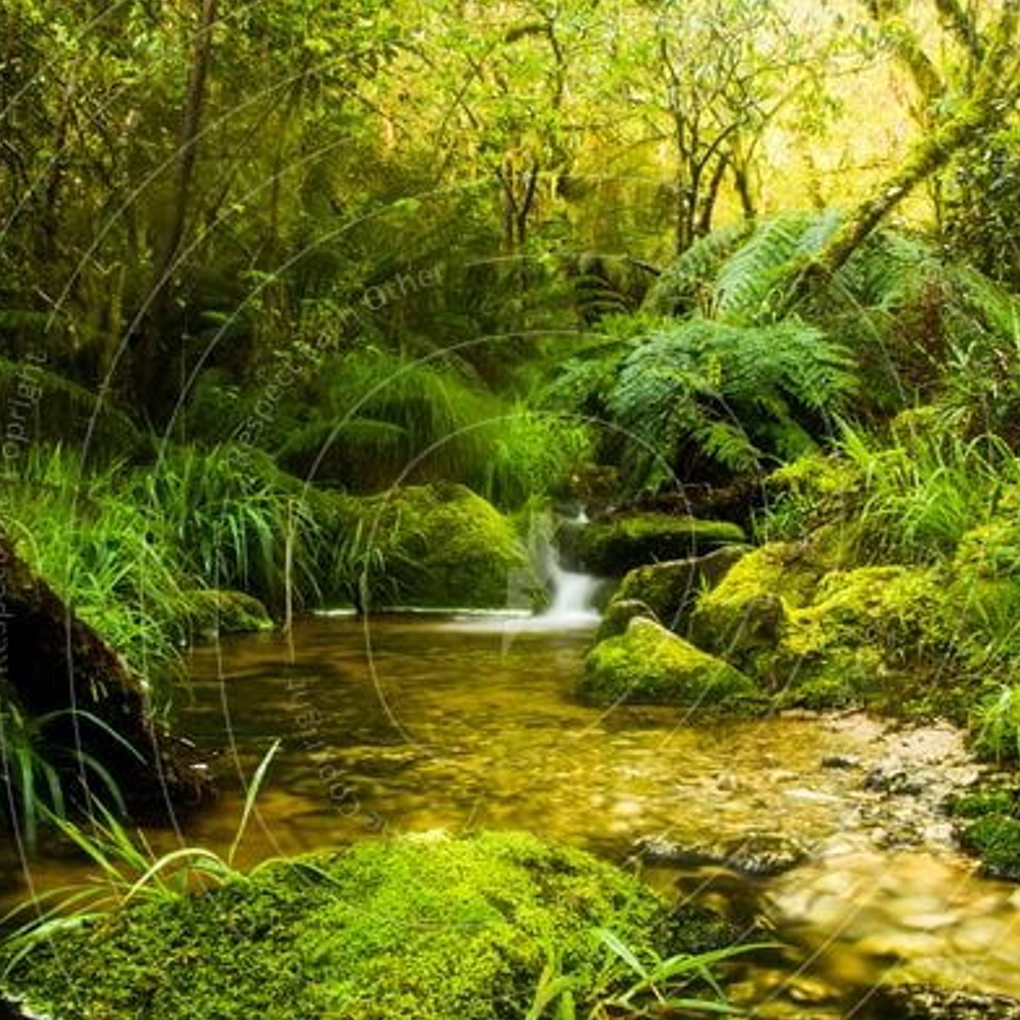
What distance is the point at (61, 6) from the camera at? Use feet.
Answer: 5.7 feet.
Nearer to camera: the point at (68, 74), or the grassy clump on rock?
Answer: The grassy clump on rock.
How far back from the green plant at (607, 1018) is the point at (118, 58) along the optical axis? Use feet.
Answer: 2.0 feet.
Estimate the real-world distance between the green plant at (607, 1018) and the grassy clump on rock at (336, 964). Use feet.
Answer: 0.9 feet.
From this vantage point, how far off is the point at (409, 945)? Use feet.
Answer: 4.2 feet.
